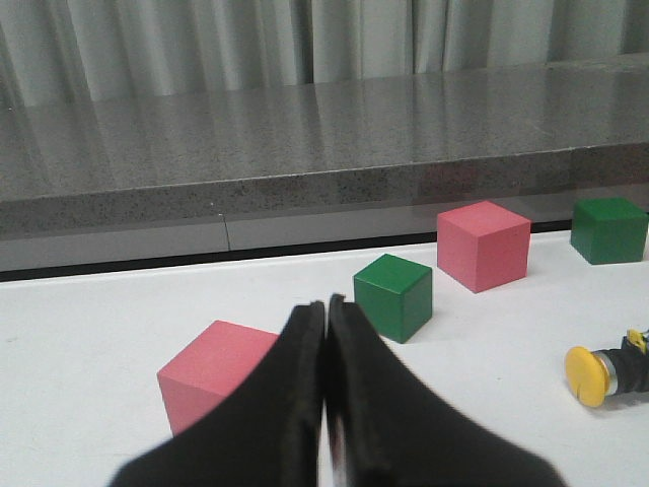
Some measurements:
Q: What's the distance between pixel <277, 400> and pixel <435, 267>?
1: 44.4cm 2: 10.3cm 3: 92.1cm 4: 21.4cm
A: 1
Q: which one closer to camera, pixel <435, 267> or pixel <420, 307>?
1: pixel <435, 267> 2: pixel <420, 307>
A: 2
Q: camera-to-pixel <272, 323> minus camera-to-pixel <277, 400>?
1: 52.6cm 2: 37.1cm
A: 2
